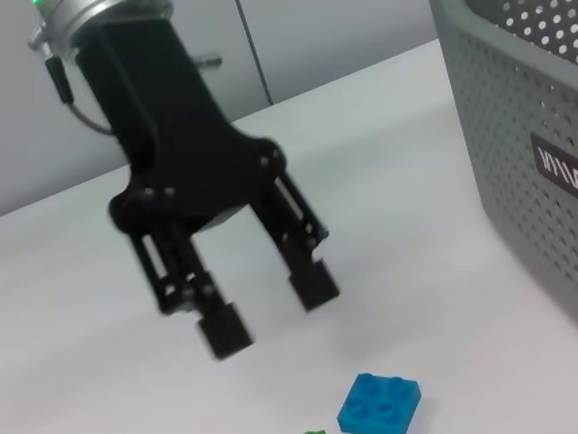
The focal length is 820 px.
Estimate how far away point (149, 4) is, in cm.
39.2
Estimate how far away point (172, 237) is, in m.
0.356
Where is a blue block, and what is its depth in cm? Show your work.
Position in the image: (378, 407)
Edges: (346, 400), (414, 412)
Span in pixels = sqrt((414 - 346)^2 + (412 - 400)^2) = 69 px
True span: about 3.3 cm
Depth = focal length * true span / span in pixels = 820 * 3.3 / 69 = 39.2 cm
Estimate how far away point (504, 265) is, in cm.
47.3
